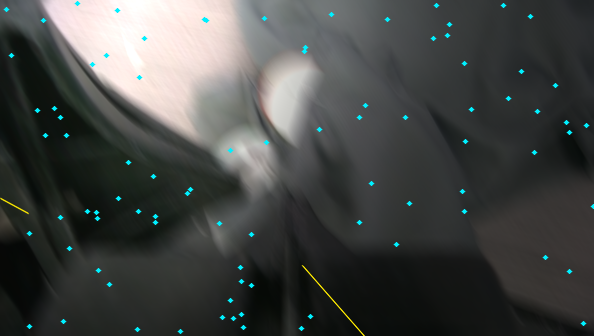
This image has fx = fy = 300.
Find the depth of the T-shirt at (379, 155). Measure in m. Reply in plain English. The T-shirt at (379, 155) appears at a camera distance of 0.157 m.
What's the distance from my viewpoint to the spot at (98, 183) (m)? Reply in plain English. The camera depth at the spot at (98, 183) is 0.096 m.
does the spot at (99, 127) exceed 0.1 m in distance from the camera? No
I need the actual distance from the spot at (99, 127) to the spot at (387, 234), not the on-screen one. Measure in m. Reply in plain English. The estimated distance from the spot at (387, 234) to the spot at (99, 127) is 0.143 m.
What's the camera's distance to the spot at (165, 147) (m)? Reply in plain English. Looking through the camera, the spot at (165, 147) is about 0.108 m away.
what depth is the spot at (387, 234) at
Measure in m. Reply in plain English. Relative to the camera, the spot at (387, 234) sits at a depth of 0.167 m.
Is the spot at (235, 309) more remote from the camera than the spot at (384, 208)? No
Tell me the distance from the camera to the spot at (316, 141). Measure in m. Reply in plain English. The spot at (316, 141) lies at roughly 0.148 m from the camera.
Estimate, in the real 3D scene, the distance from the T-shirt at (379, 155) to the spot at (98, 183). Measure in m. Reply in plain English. The distance of the T-shirt at (379, 155) from the spot at (98, 183) is about 0.123 m.
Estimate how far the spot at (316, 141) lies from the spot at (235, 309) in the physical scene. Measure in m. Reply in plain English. From the spot at (235, 309) to the spot at (316, 141) it is 0.120 m.
